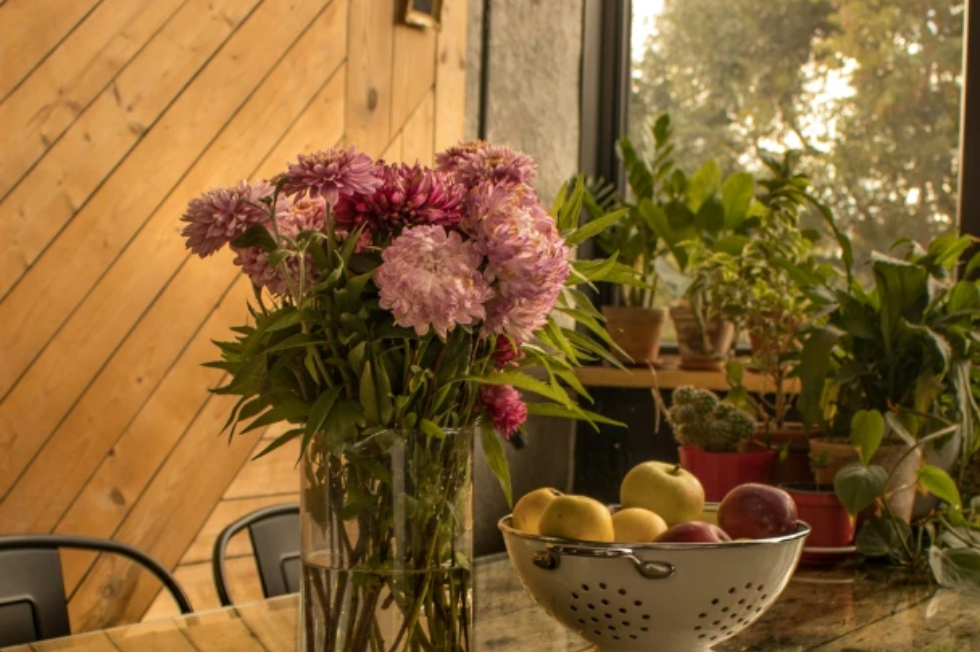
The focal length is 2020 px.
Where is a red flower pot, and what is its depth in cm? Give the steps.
Pixel: (726, 469)
Opposite edges: (682, 466), (772, 469)
Apparent span = sqrt((772 - 682)**2 + (469 - 466)**2) = 90 px
Real span ~ 11.8 cm
Depth = focal length * real span / apparent span = 2020 * 11.8 / 90 = 264.8 cm
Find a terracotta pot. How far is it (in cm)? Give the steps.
Pixel: (884, 459)
Opposite edges: (809, 446), (914, 483)
Apparent span = sqrt((914 - 809)**2 + (483 - 446)**2) = 111 px
Real span ~ 14.1 cm
Depth = focal length * real span / apparent span = 2020 * 14.1 / 111 = 256.6 cm
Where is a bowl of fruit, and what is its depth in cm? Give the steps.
Pixel: (653, 585)
Opposite edges: (534, 598), (795, 569)
Apparent span = sqrt((795 - 534)**2 + (598 - 569)**2) = 263 px
Real span ~ 23.1 cm
Depth = focal length * real span / apparent span = 2020 * 23.1 / 263 = 177.4 cm
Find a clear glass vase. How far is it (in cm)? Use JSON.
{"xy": [386, 583], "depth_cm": 163.4}
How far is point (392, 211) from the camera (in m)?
1.61
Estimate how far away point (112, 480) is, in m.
3.24
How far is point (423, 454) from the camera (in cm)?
163.7
